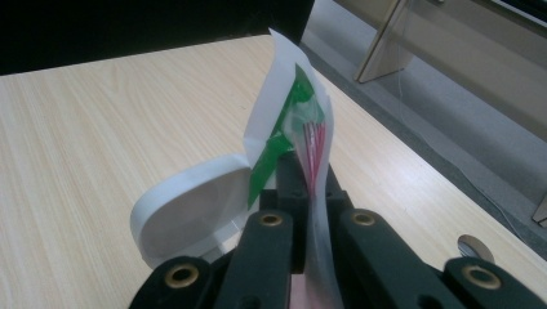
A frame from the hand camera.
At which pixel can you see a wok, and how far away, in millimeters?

no wok in view

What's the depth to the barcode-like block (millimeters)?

no barcode-like block in this image

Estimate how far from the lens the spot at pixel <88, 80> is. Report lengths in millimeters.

408 mm

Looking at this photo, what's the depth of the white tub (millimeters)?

143 mm

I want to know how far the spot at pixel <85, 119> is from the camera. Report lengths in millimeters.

363 mm

